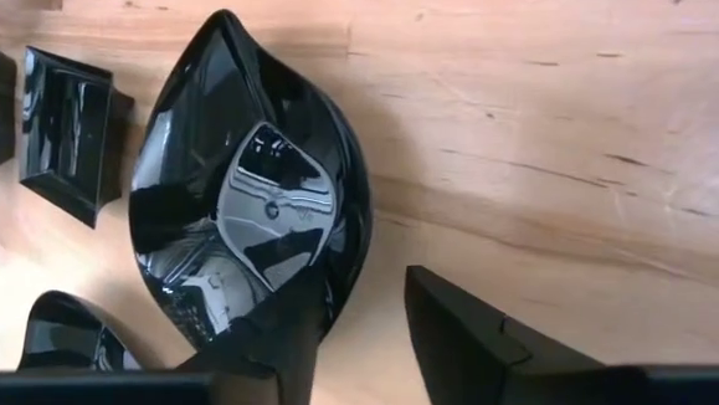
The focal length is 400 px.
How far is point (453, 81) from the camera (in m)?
0.100
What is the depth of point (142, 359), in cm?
18.1
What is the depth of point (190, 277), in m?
0.118
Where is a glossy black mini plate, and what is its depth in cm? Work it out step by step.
Location: (77, 109)
Edge pixels: (61, 207), (81, 63)
Apparent size = sqrt((81 - 61)^2 + (207 - 63)^2) = 145 px
Physical size: about 6.0 cm
Depth = focal length * physical size / apparent size = 400 * 6.0 / 145 = 16.6 cm
